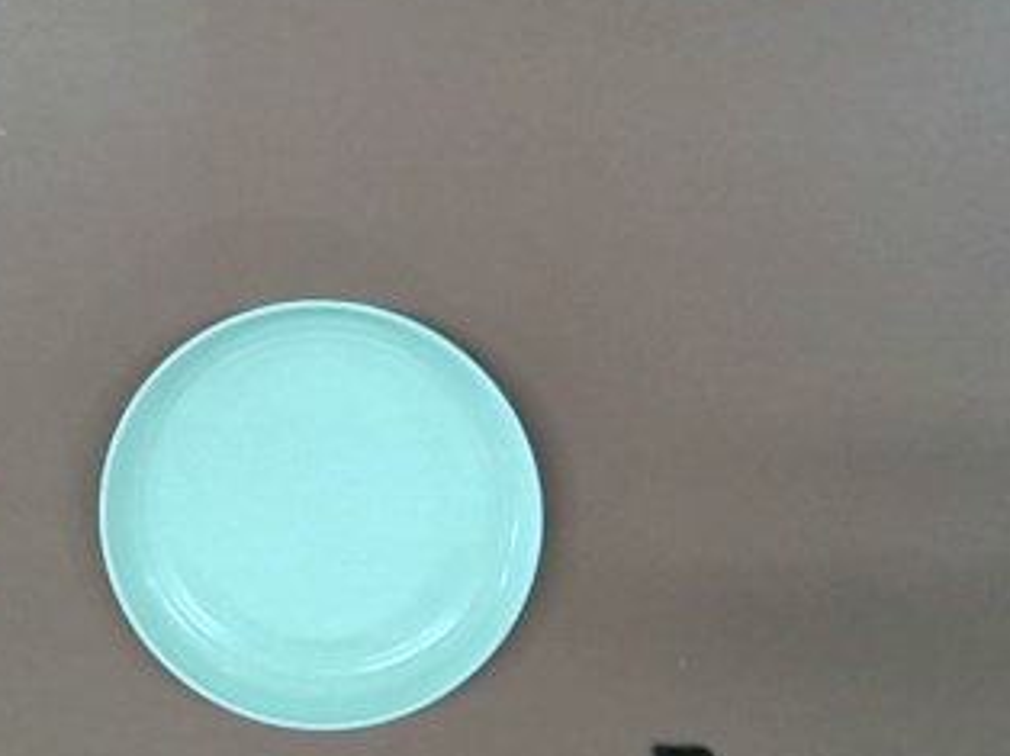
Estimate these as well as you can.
**Question:** What does the blue plate measure across, in metres? Answer in JSON.
**Answer:** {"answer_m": 0.197}

**Question:** If I'm looking through this camera, how far away is the blue plate, in metres? Answer in JSON.
**Answer:** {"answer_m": 0.571}

